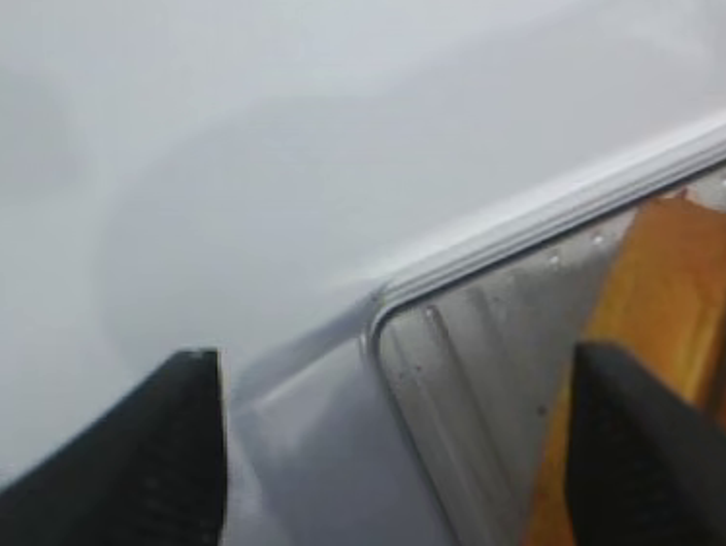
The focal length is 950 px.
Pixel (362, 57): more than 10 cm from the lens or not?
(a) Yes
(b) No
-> (a)
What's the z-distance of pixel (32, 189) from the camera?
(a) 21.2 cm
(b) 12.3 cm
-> (a)
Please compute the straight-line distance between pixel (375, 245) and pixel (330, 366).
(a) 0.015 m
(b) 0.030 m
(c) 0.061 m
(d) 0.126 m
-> (b)
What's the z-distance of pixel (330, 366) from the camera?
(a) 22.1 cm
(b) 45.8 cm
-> (a)
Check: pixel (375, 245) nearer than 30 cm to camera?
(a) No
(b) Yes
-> (b)
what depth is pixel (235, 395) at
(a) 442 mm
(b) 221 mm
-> (b)
